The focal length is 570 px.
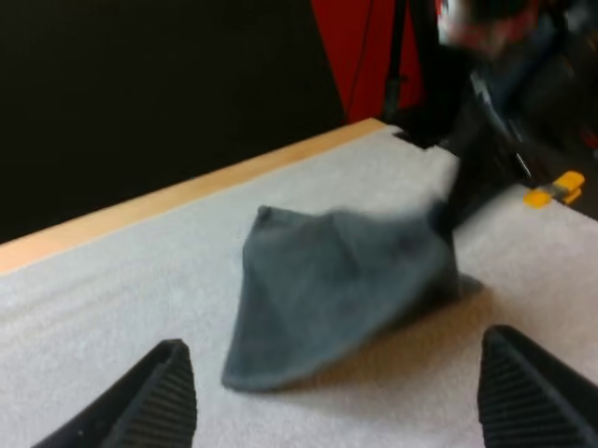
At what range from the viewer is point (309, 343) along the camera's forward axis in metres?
0.506

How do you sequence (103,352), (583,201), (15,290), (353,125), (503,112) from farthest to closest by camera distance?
(353,125), (583,201), (15,290), (103,352), (503,112)

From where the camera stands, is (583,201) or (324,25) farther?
(324,25)

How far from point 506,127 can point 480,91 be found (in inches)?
1.00

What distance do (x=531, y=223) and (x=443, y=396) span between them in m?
0.297

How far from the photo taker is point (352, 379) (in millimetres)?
490

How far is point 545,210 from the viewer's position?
0.707 meters

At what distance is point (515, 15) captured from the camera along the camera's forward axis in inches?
11.55

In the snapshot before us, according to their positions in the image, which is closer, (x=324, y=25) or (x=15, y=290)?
(x=15, y=290)

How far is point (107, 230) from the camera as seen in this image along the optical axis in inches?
26.44

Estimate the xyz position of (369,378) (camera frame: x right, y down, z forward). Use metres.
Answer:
(0.050, 0.124, 0.490)

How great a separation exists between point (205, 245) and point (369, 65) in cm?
75.7

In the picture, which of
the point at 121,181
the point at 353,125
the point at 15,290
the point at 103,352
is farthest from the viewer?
the point at 121,181

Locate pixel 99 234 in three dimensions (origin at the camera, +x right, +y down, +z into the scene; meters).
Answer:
(-0.246, 0.001, 0.664)

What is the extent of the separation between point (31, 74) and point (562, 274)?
806 millimetres

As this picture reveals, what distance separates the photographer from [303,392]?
1.570 feet

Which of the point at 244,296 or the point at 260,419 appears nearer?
the point at 260,419

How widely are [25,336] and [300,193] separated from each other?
35.6 cm

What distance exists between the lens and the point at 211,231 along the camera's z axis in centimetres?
66.9

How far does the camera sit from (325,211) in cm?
69.9

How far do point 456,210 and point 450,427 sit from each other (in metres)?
0.177

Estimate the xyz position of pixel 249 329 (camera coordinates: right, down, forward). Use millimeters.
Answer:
(-58, 90, 535)

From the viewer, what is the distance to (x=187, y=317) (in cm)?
55.3
